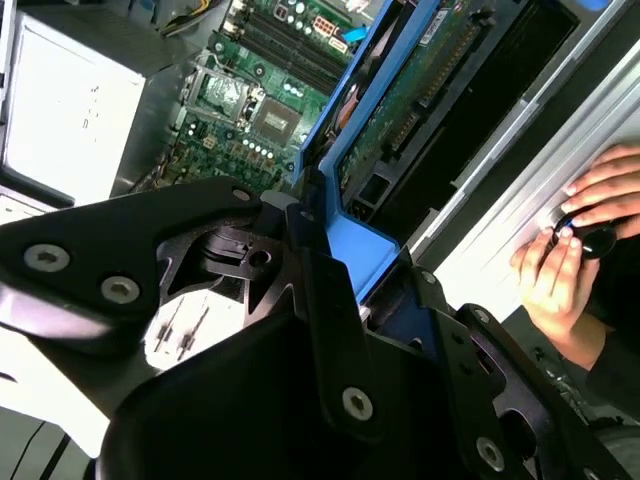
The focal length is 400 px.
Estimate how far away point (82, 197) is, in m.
0.311
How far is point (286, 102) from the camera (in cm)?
40.9
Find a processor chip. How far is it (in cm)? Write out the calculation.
Location: (276, 120)
Edge pixels: (258, 112), (294, 130)
Size in the image = √((294 − 258)² + (130 − 112)²) = 40 px
Physical size ≈ 4.1 cm
Depth = focal length × physical size / size in the image = 400 × 4.1 / 40 = 41.0 cm
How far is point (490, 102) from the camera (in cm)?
11.5
